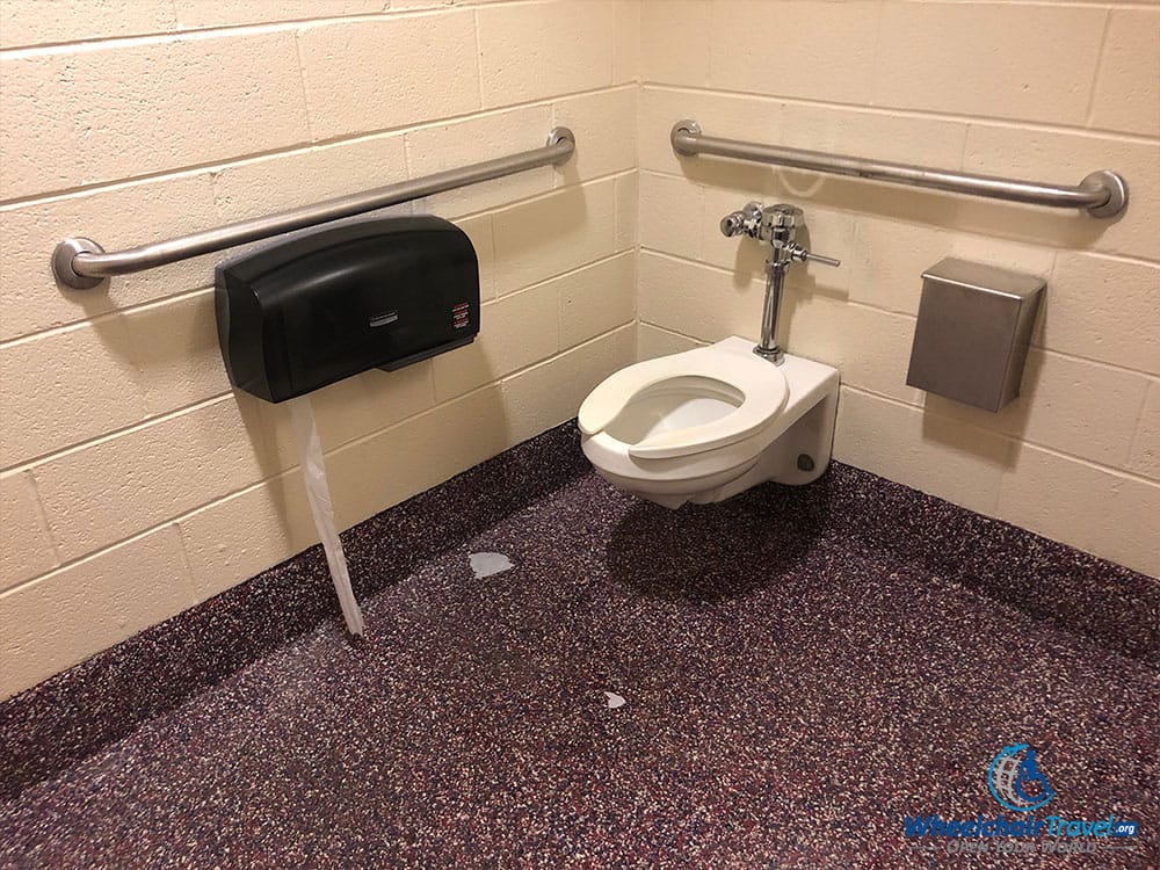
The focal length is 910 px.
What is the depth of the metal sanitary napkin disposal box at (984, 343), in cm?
163.9
